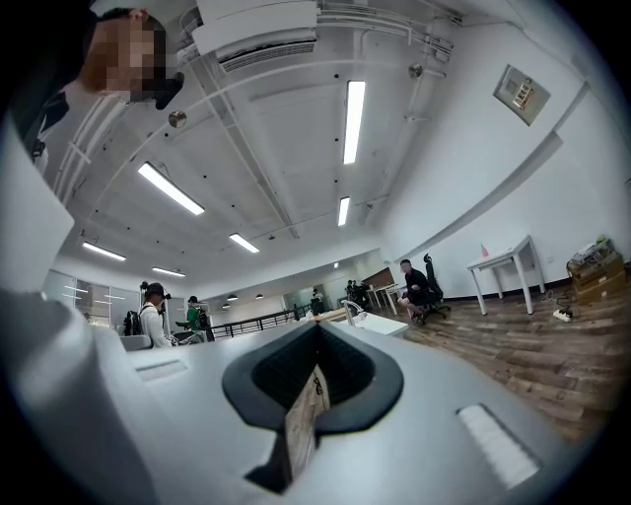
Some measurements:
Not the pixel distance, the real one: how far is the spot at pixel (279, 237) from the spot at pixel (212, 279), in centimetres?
309.6 centimetres
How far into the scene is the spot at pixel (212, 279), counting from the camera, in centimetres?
487.2 centimetres
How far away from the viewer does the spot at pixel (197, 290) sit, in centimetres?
473.2 centimetres
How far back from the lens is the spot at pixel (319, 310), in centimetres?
482.6 centimetres
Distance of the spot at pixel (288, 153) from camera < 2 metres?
Nope
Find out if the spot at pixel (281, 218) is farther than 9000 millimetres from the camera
Nope
